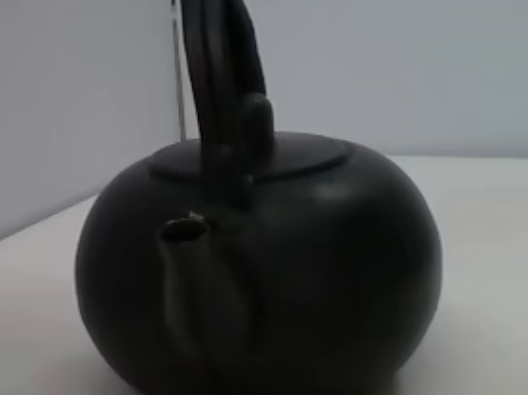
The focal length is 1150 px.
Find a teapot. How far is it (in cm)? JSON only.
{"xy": [261, 264], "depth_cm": 36.7}
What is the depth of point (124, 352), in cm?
40.4
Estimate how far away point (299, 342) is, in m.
0.38
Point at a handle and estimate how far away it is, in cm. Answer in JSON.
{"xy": [234, 114], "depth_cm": 38.0}
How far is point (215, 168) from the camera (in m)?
0.38
